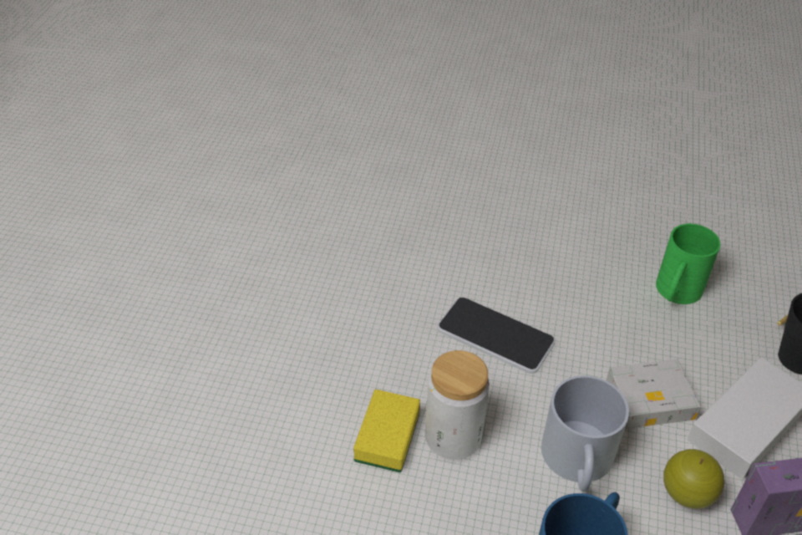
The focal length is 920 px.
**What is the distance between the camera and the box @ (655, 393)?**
About 115.1 centimetres.

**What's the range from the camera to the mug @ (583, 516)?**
Depth: 100.0 centimetres.

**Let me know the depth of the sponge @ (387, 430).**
I'd estimate 109.9 centimetres.

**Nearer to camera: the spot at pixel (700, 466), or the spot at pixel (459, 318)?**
The spot at pixel (700, 466) sits closer.

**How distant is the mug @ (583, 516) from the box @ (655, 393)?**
They're about 22.3 centimetres apart.

